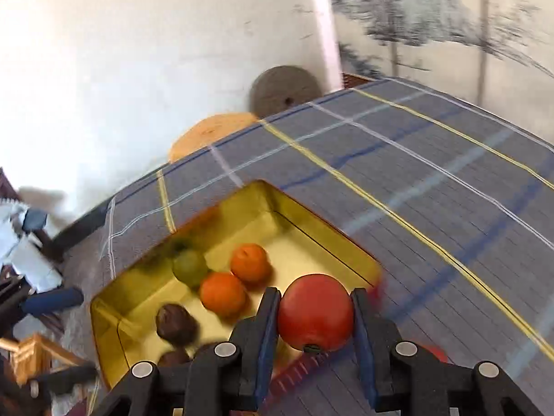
**Question:** For a two-finger grasp, how wide is the red tomato (m)?
**Answer:** About 0.029 m

**Question:** Which is farther out, the red tomato or the tablecloth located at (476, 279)?
**Answer:** The tablecloth

**Question:** Please compute the straight-line distance between the tablecloth and the red tomato located at (315, 312). Answer in m.
**Answer:** About 0.192 m

